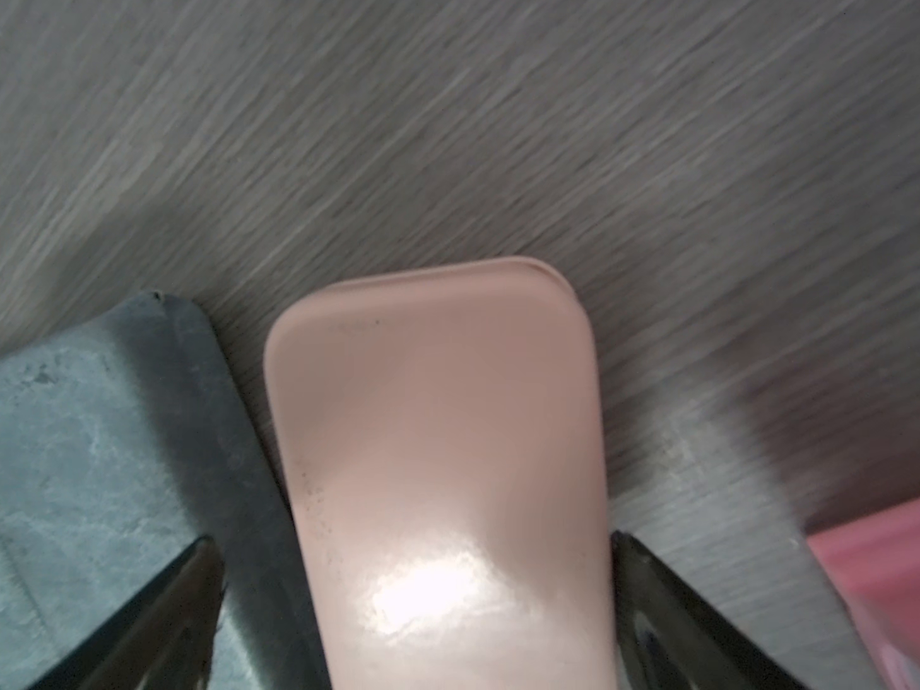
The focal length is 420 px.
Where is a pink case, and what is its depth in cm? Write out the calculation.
Position in the image: (430, 375)
Edges: (290, 494), (604, 470)
Size in the image = √((604 - 290)² + (494 - 470)²) = 315 px
Physical size ≈ 6.4 cm
Depth = focal length × physical size / size in the image = 420 × 6.4 / 315 = 8.5 cm
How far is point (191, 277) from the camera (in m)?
0.125
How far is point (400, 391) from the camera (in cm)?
8.3
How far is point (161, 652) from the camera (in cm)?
7.3
